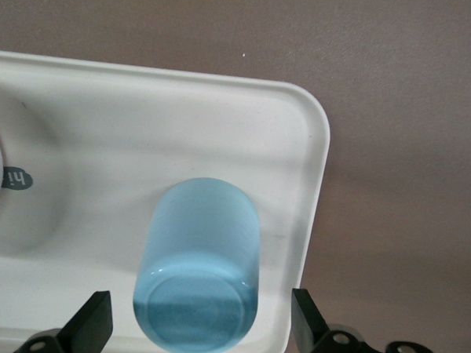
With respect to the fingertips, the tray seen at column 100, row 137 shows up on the left side of the frame.
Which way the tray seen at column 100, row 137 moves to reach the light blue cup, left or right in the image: right.
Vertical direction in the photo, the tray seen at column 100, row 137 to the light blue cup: down.
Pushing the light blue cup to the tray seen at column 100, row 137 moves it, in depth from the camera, farther
